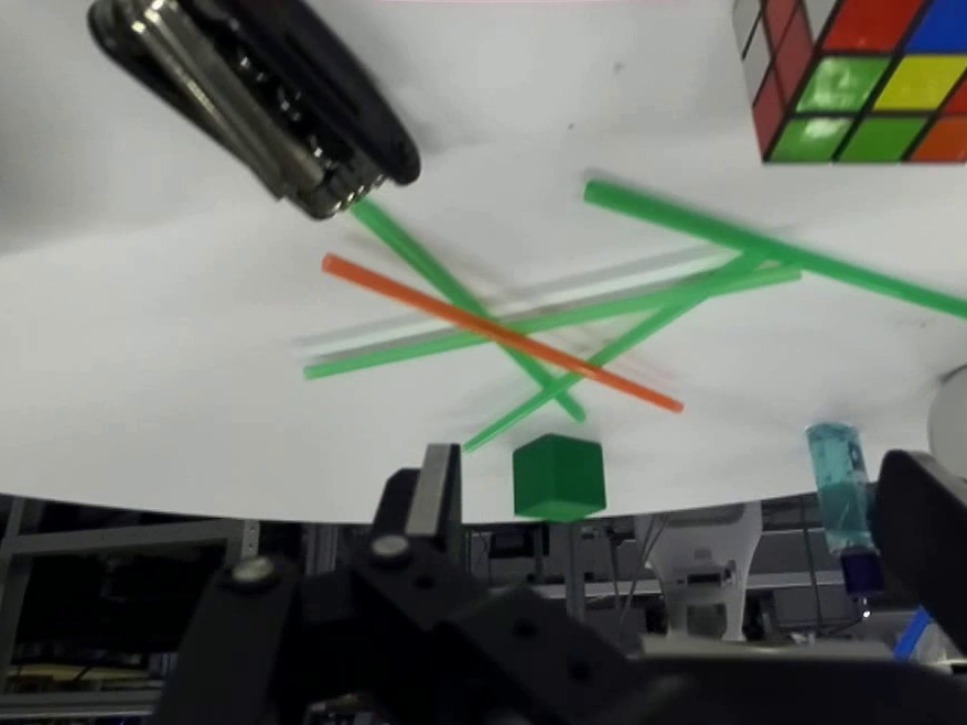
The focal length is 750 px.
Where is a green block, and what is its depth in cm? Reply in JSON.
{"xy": [558, 476], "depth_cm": 52.2}
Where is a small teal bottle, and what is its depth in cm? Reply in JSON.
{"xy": [840, 485], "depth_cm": 51.3}
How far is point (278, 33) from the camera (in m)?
0.19
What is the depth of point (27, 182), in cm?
27.3
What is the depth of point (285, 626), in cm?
9.8
